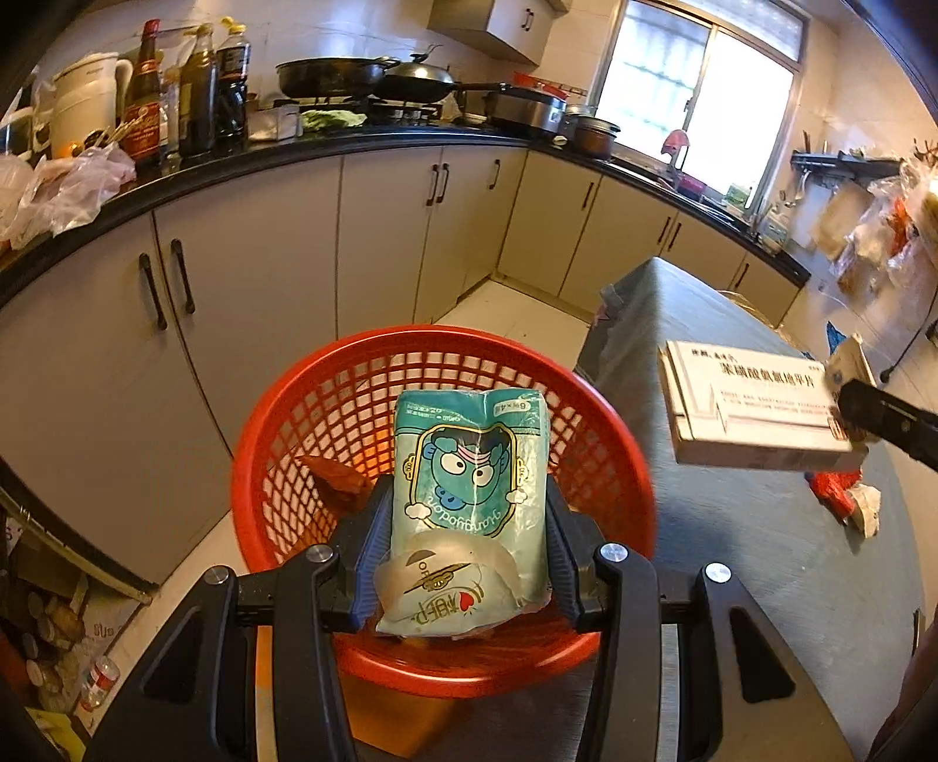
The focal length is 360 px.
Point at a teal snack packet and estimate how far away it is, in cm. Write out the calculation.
Location: (470, 453)
Edge pixels: (393, 504), (544, 505)
Apparent span = sqrt((544 - 393)**2 + (505 - 504)**2) = 151 px
Physical span ~ 4.5 cm
Distance from the camera = focal length * physical span / apparent span = 360 * 4.5 / 151 = 10.7 cm
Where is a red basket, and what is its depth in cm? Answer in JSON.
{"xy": [330, 405], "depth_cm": 21.3}
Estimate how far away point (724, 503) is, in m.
0.18
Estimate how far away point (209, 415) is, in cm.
57.2
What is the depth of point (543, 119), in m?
1.26
